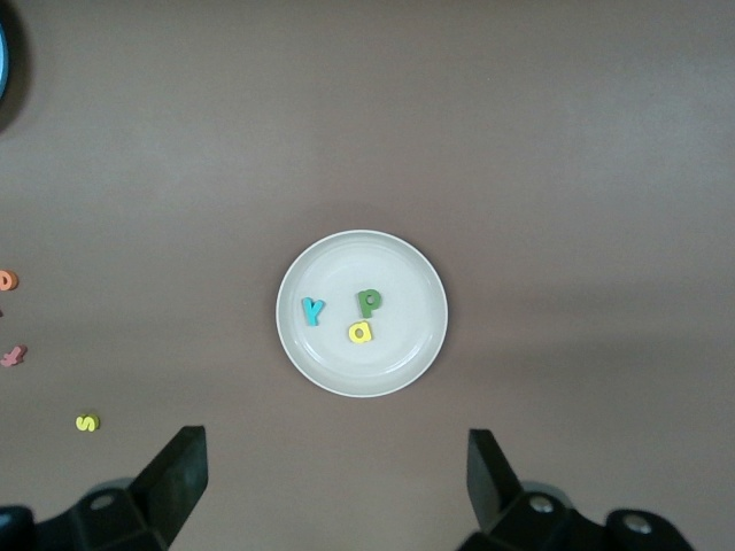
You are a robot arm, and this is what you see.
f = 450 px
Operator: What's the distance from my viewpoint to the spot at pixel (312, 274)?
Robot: 52.3 centimetres
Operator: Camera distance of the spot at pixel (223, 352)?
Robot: 55.1 centimetres
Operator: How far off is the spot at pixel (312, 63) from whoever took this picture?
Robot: 49.6 centimetres
